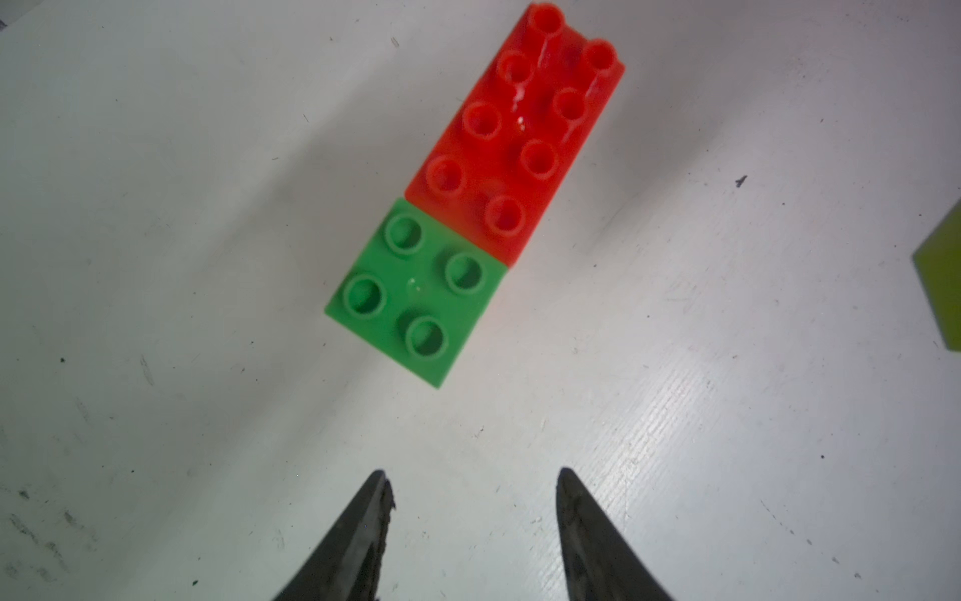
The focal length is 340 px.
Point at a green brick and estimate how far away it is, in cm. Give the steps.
Location: (418, 286)
Endpoints: (380, 350), (457, 234)
Span in pixels = √((457 - 380)² + (350 - 234)²) = 139 px
Actual span ≈ 3.0 cm
Depth = focal length · actual span / span in pixels = 340 · 3.0 / 139 = 7.3 cm
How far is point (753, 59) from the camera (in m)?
0.261
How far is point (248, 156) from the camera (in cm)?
22.0
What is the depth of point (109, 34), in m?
0.226
